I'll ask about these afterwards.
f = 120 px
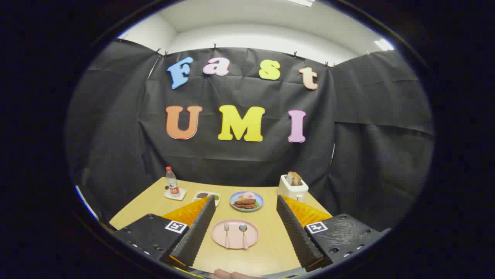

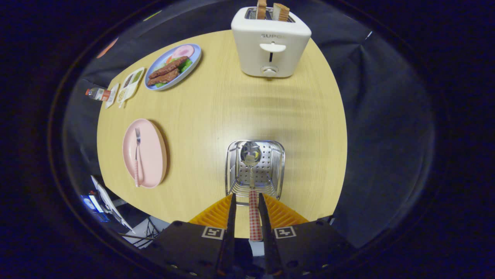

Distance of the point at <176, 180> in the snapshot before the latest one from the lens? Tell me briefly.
Roughly 22.9 inches from the viewpoint.
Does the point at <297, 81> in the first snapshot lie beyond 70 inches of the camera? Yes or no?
no
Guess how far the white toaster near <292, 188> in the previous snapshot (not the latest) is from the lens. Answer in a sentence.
It's about 23.2 inches away.
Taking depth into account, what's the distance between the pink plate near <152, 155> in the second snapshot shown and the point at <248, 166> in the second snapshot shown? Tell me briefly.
Roughly 10.2 inches.
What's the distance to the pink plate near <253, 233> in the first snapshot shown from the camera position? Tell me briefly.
15.4 inches from the camera.
